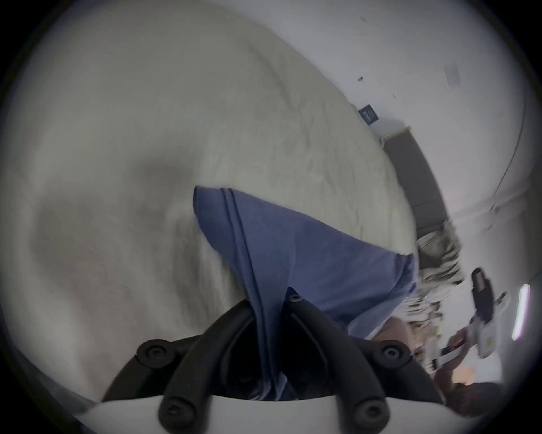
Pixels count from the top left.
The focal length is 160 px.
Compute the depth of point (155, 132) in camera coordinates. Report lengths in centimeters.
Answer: about 8.6 centimeters
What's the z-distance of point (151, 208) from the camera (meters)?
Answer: about 0.082 meters
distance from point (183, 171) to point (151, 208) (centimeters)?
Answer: about 3.4 centimeters
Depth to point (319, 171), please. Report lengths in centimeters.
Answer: about 21.9 centimeters
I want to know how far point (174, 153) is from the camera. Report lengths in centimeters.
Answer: about 9.5 centimeters
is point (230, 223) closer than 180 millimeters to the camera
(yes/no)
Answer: yes
